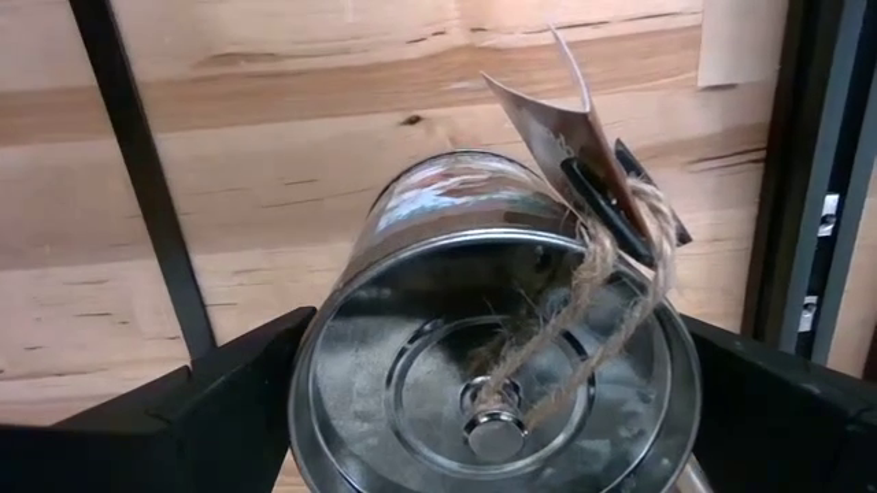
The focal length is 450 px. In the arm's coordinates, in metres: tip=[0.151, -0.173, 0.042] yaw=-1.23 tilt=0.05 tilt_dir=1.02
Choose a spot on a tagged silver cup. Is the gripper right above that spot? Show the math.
Tagged silver cup: at (495, 341)
Spot straight below the gripper: (491, 324)
Gap right in the picture ≈ -0.001 m
Gap up in the picture ≈ 0.009 m, ignoring height (the point only appears below the landing spot because of the viewpoint)
Picture right, in the arm's axes = (cos(yaw), sin(yaw)) = (cos(-1.23), sin(-1.23)) = (0.334, -0.942)
Picture up, in the arm's axes = (-sin(yaw), cos(yaw)) = (0.942, 0.334)
Move = gap right × picture right + gap up × picture up = -0.001 × (0.334, -0.942) + 0.009 × (0.942, 0.334) = (0.008, 0.004) m
Target = tip + move = (0.151, -0.173) + (0.008, 0.004) = (0.159, -0.169) m
Length of the move = √(0.008² + 0.004²) = 0.009 m
Lined up (within 0.02 m)? 0.009 < 0.02, so yes
